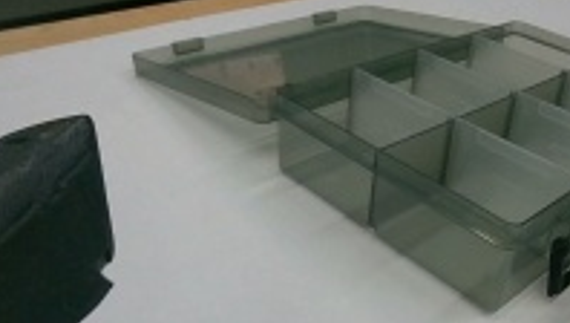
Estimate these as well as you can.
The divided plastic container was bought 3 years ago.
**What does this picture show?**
An open, see-through plastic box with dividers sits on a white surface, with dark gripper parts at the edges of the view.

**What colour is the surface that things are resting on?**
The surface is white.

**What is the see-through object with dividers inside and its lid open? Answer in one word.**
Box

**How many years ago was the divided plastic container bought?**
3 years ago

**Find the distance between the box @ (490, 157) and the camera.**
Estimated at 9.9 inches.

